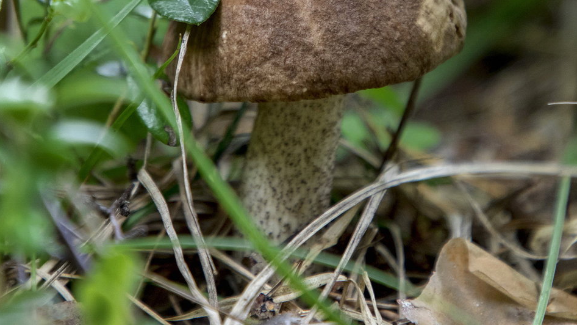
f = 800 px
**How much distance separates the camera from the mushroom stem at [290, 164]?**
The mushroom stem at [290, 164] is at a depth of 21.1 cm.

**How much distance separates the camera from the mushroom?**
The mushroom is at a depth of 17.5 cm.

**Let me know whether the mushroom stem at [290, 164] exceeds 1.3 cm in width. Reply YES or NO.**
YES

